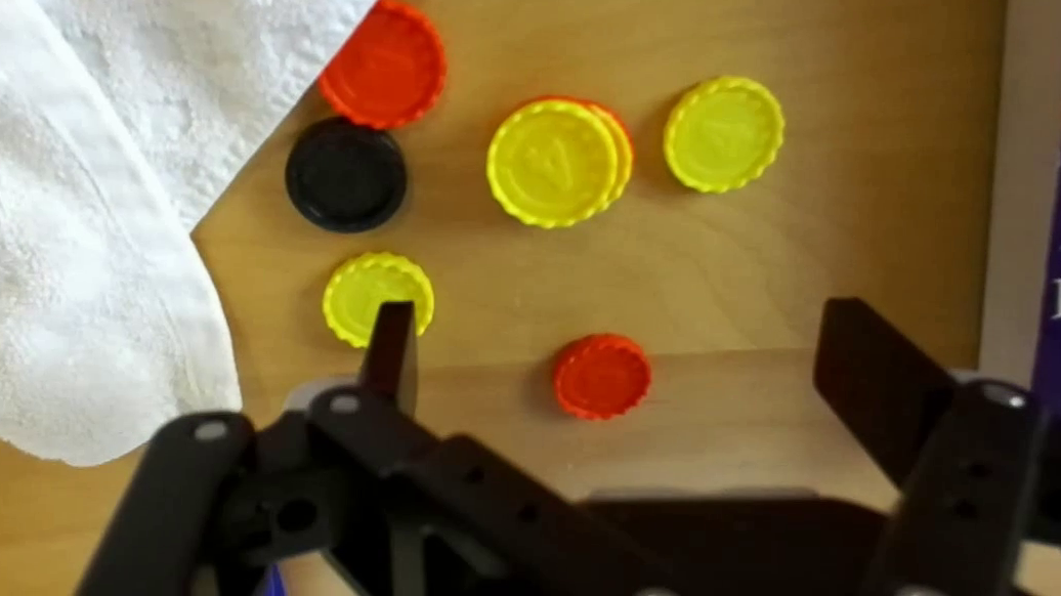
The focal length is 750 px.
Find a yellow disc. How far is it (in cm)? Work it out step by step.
Position in the image: (551, 163)
Edges: (492, 187), (612, 139)
Size in the image = √((612 − 492)² + (187 − 139)²) = 129 px
Actual size ≈ 3.2 cm
Distance from the camera = focal length × actual size ÷ size in the image = 750 × 3.2 ÷ 129 = 18.6 cm
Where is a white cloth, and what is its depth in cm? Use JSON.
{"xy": [56, 124], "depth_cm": 17.6}
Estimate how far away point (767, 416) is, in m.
0.261
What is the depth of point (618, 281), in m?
0.227
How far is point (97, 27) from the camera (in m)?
0.174
